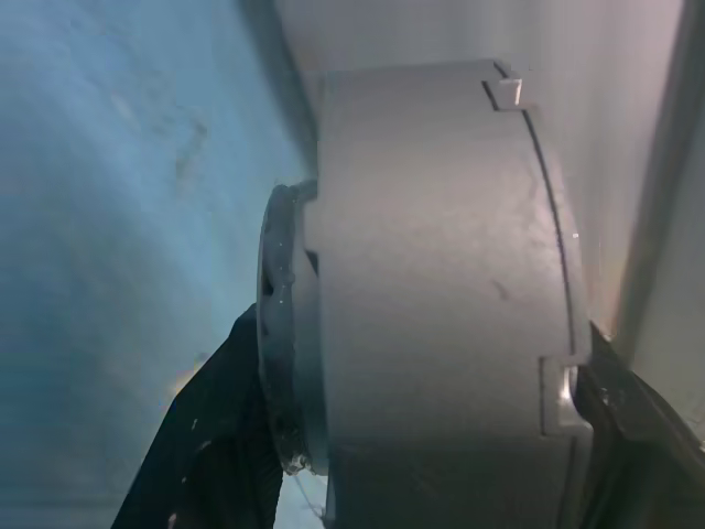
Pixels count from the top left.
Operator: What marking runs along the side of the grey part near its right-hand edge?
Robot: A thin dark line runs along it, with small notches stepping in from the edge.
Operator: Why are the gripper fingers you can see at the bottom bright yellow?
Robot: They aren't yellow; they're black.
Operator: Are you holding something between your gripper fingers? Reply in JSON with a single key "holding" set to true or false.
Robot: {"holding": true}
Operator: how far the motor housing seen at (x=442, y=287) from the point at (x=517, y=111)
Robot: ~0.033 m
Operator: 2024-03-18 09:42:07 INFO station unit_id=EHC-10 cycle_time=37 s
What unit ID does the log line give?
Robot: The log line gives the unit ID as EHC-10.
